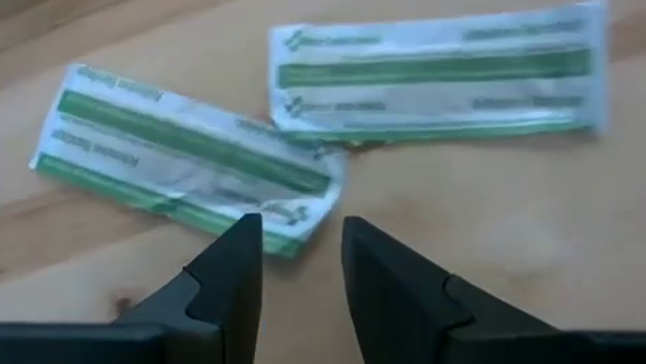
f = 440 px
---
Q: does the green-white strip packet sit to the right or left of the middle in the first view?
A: left
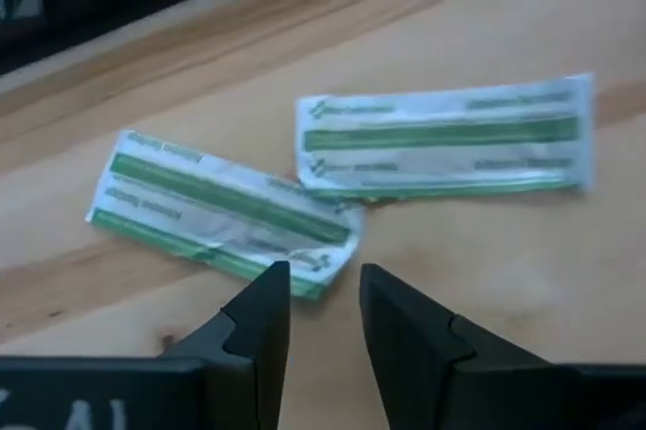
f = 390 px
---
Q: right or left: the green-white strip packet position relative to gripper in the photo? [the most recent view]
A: left
